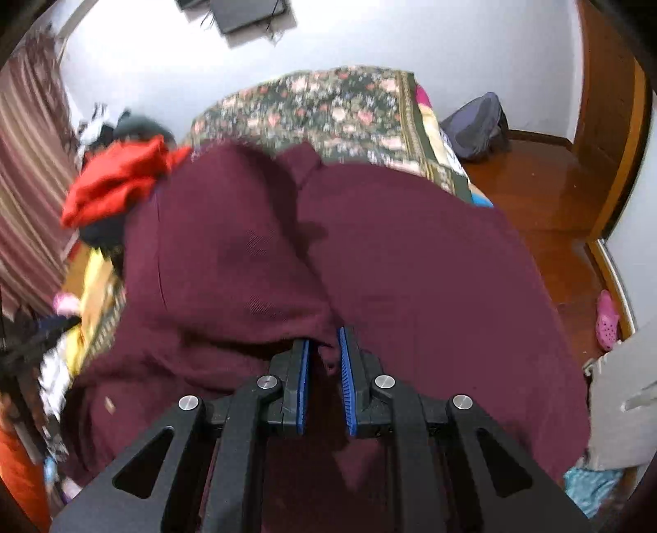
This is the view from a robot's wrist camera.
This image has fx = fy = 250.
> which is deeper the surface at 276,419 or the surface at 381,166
The surface at 381,166.
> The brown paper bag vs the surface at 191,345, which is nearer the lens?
No brown paper bag in view.
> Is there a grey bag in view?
Yes.
